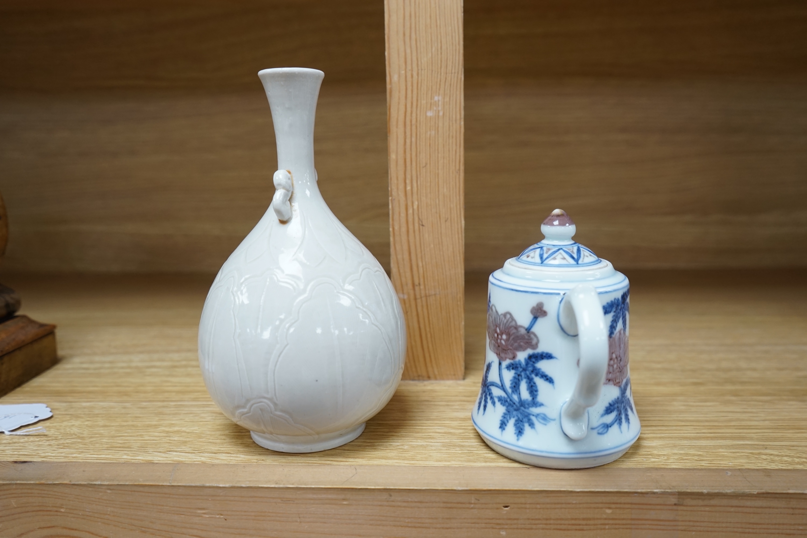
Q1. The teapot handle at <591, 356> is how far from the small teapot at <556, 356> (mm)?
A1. My estimate is 49 mm.

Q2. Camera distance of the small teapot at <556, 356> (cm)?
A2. 50.2 cm, roughly.

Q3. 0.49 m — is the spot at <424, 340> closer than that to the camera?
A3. Nope.

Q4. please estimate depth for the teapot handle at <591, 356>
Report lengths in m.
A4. Roughly 0.454 m.

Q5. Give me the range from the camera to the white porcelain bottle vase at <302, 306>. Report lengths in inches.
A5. It's roughly 19.5 in from the lens.

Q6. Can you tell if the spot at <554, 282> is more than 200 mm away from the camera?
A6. Yep.

